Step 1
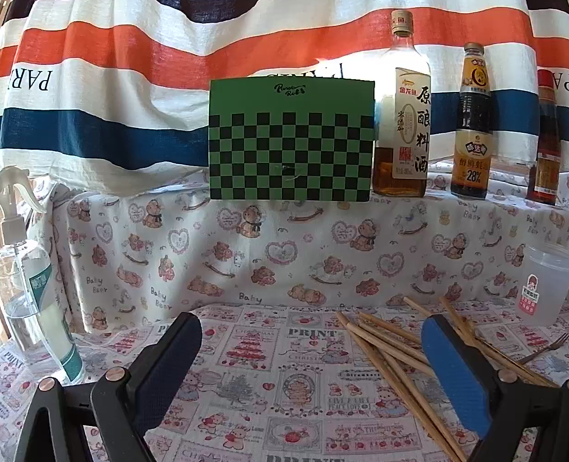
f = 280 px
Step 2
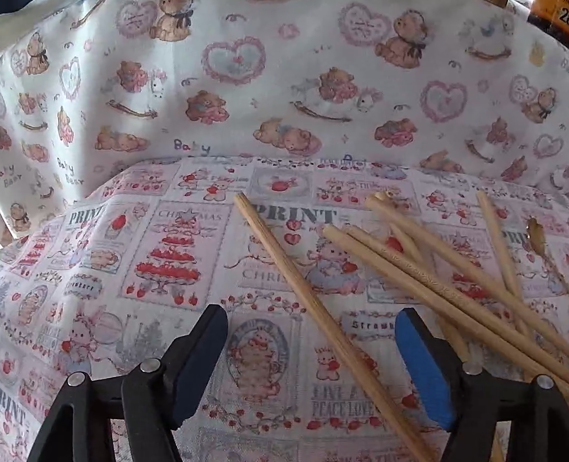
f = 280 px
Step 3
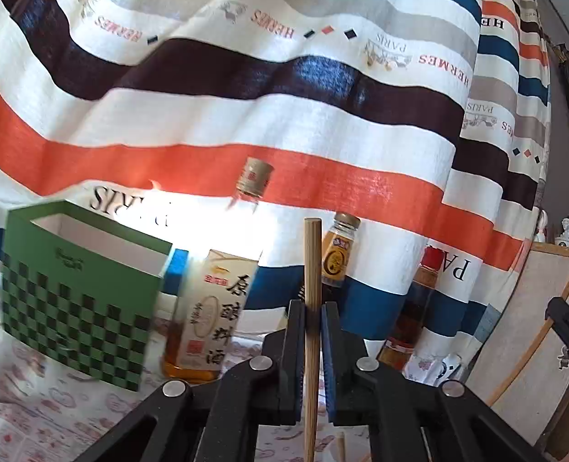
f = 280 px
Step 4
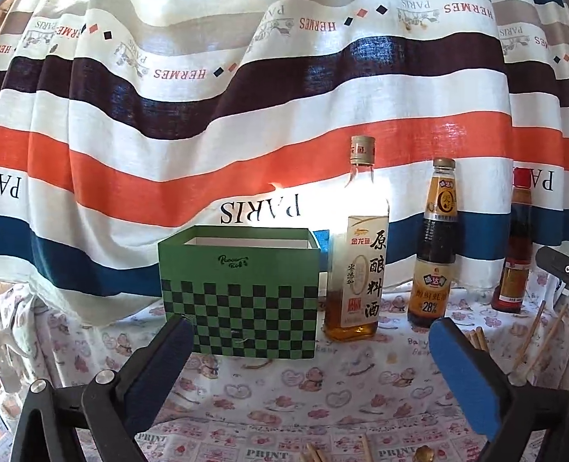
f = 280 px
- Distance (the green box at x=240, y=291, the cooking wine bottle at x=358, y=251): 6 in
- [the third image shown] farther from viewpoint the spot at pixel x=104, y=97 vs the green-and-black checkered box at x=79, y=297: the spot at pixel x=104, y=97
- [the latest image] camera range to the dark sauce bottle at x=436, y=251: 14 in
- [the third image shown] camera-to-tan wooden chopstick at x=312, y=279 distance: 5 in
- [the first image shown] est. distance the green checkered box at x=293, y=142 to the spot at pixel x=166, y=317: 11 in
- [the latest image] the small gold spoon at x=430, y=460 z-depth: 9 in
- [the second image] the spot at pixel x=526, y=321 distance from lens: 4 in
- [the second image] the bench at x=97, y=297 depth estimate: 5 in
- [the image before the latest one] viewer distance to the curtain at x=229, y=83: 12 in
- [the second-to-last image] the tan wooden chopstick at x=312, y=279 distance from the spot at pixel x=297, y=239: 9 in
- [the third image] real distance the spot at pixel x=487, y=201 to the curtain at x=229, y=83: 17 in
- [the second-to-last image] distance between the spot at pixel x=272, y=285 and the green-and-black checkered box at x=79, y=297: 9 in
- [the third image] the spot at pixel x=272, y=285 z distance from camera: 14 in
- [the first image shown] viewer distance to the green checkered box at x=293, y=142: 11 in
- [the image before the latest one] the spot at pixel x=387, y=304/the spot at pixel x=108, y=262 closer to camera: the spot at pixel x=108, y=262
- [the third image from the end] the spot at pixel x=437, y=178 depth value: 8 in
